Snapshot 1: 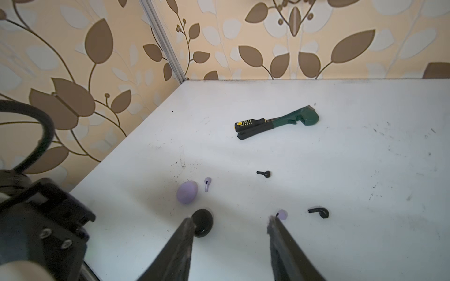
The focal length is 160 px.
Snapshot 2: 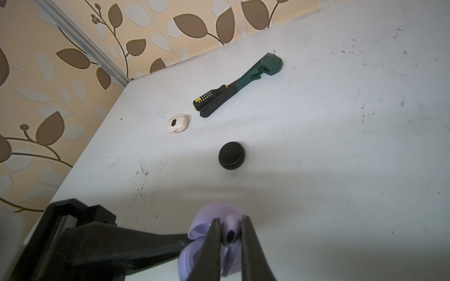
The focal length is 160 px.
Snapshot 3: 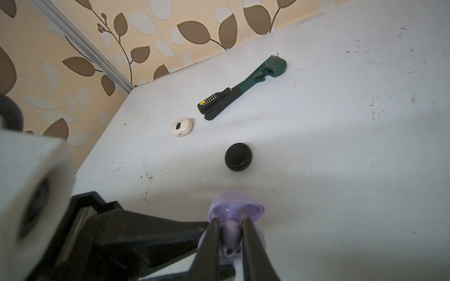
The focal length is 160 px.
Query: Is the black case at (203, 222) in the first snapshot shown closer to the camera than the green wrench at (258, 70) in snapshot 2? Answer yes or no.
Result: yes
